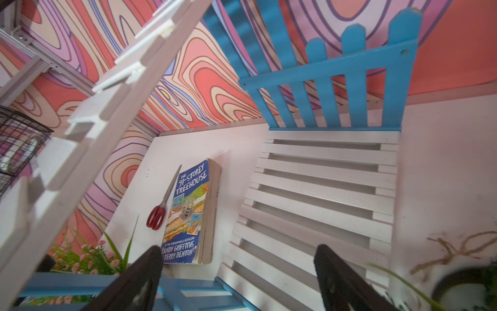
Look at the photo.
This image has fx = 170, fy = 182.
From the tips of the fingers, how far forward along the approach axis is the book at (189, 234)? 18 cm
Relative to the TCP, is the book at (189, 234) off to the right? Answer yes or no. no
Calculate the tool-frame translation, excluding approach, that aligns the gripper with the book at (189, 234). 10 cm left and 20 cm down
